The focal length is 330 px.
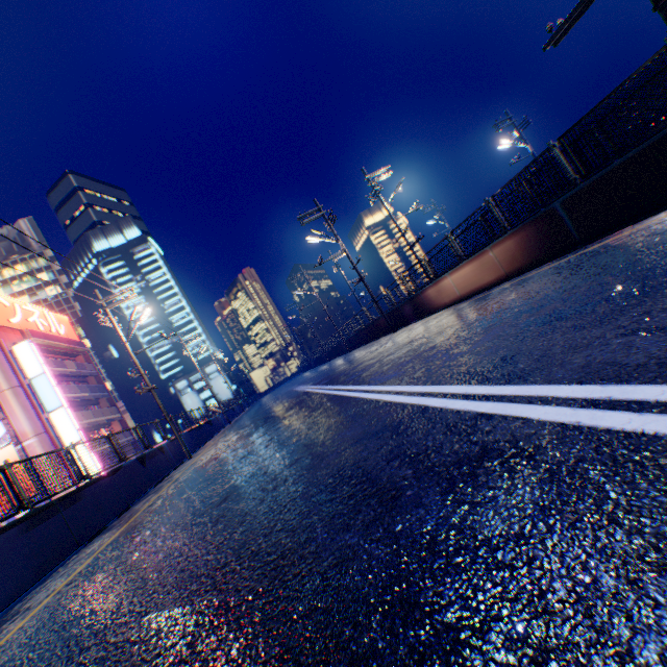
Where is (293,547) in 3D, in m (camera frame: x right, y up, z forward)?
(-0.27, -1.43, 2.22)

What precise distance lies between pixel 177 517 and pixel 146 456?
10.2 meters

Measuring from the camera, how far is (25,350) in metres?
29.7

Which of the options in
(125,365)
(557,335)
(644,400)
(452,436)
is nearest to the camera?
(644,400)

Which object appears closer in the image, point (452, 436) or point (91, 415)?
point (452, 436)

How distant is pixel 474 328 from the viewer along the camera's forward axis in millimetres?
6152

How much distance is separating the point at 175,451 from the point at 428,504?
18088 mm

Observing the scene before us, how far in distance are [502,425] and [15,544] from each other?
930cm

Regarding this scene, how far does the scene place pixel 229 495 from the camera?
4.62m

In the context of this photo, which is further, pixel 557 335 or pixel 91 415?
pixel 91 415

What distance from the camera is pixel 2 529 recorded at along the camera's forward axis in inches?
256

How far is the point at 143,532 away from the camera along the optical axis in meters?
5.64

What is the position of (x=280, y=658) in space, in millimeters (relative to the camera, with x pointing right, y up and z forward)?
(-220, -1356, 1393)

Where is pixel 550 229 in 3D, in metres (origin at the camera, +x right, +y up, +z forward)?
(5.92, 2.83, 9.09)

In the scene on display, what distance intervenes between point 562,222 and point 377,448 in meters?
8.86

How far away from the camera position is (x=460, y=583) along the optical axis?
4.09 ft

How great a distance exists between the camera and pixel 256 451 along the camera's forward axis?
6914 millimetres

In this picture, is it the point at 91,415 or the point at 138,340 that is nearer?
the point at 91,415

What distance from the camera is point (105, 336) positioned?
78188mm

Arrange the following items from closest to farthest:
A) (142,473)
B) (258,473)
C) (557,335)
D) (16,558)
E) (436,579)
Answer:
(436,579) → (557,335) → (258,473) → (16,558) → (142,473)

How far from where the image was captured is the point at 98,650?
240 centimetres

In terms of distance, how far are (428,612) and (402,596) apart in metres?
0.15

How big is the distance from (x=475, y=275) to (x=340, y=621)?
12.8 meters
